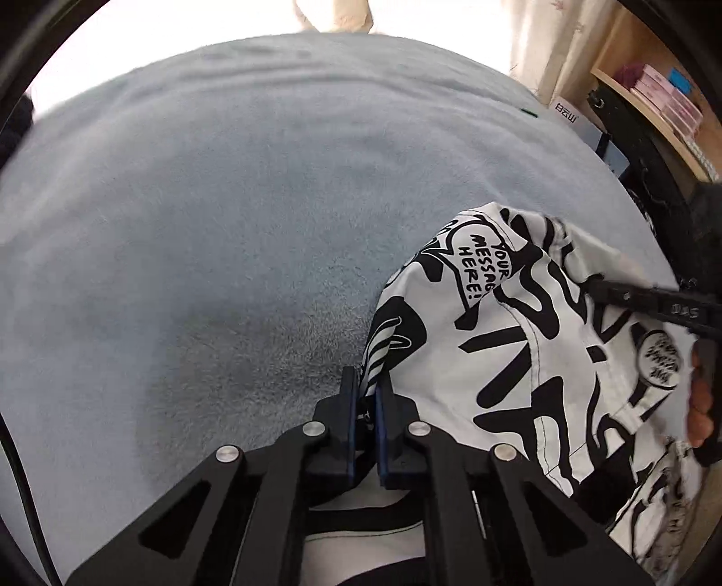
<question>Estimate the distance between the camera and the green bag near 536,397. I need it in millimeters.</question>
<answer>not in frame</answer>
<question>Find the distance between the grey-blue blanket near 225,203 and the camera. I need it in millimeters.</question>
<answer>160</answer>
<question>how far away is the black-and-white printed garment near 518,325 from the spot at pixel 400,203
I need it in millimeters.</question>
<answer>114</answer>
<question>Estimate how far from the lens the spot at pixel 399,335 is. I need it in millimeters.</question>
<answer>123</answer>
